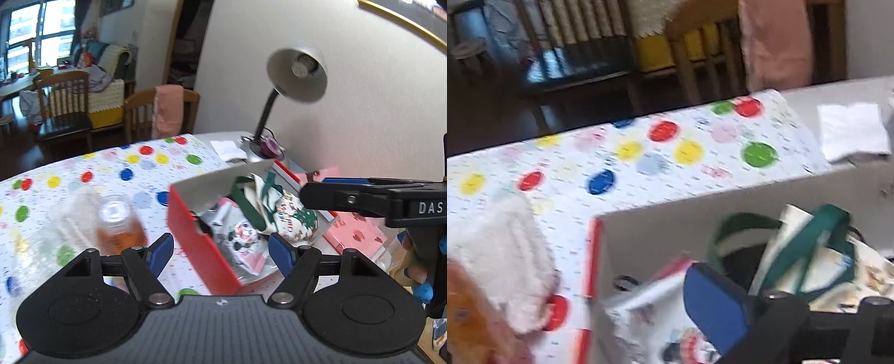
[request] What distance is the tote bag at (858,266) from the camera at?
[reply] Approximately 29.6 cm.
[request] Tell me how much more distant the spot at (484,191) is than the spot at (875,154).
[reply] Estimated 9.4 cm.
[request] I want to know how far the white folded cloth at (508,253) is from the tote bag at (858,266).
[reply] About 36.7 cm, straight-line.
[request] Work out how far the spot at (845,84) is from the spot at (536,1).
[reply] Roughly 140.9 cm.
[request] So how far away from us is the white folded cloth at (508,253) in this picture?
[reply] 50.0 cm, roughly.
